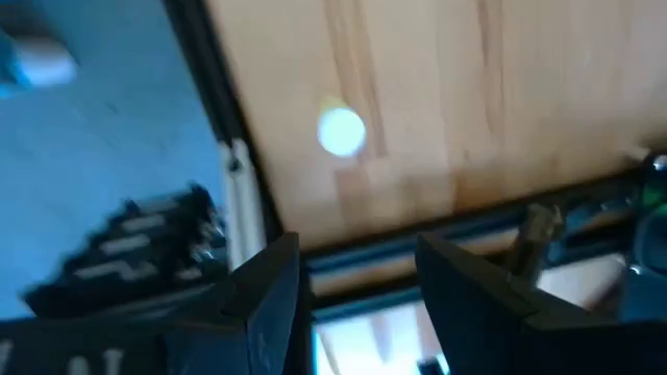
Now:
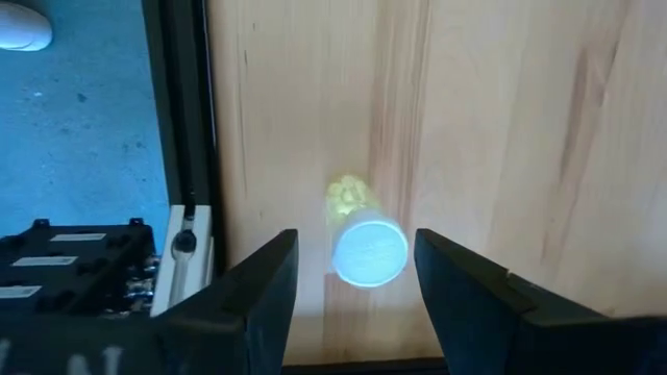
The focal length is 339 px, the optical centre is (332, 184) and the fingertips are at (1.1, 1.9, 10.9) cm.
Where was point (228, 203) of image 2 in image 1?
[255, 137]
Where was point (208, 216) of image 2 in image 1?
[244, 146]
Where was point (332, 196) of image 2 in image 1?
[323, 110]
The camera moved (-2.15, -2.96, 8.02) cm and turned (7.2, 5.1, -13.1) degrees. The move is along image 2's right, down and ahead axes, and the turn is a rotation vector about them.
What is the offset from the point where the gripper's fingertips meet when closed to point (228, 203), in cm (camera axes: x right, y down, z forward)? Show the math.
In image 1: (255, 137)
Lens distortion: small
Corrected for the turn = (255, 137) rotated by (-7.2, -5.1, 13.1) degrees = (232, 159)
Parallax in y = 159 - 203 = -44 px
Pixels from centre = 159 - 184 = -25 px
Depth = (focal length × move down - pixels from centre × move ahead) / parallax = (339 × (-2.96) - (-25) × 8.02) / (-44) = (-1003.44 - (-200.5)) / (-44) = -802.94 / (-44) = 18.2 cm
Right of the camera = (x - centre x) × depth / focal length = (228 - 332) × 18.2 / 339 = -5.6 cm
Down from the camera = (y - centre y) × depth / focal length = (203 - 184) × 18.2 / 339 = 1.0 cm
Offset = (right, down, depth) - fingertips = (-5.6, 1.0, 18.2) - (1.1, 1.9, 10.9) = (-6.7, -0.9, 7.3) cm
Between the fingers? no
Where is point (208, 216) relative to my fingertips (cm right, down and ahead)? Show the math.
In image 1: (244, 146)
Lens distortion: small
Corrected for the turn = (244, 146) rotated by (-7.2, -5.1, 13.1) degrees = (219, 165)
Parallax in y = 165 - 216 = -51 px
Pixels from centre = 165 - 184 = -19 px
Depth = (focal length × move down - pixels from centre × move ahead) / parallax = (339 × (-2.96) - (-19) × 8.02) / (-51) = (-1003.44 - (-152.38)) / (-51) = -851.06 / (-51) = 16.7 cm
Right of the camera = (x - centre x) × depth / focal length = (208 - 332) × 16.7 / 339 = -6.1 cm
Down from the camera = (y - centre y) × depth / focal length = (216 - 184) × 16.7 / 339 = 1.6 cm
Offset = (right, down, depth) - fingertips = (-6.1, 1.6, 16.7) - (1.1, 1.9, 10.9) = (-7.2, -0.3, 5.8) cm
Between the fingers? no
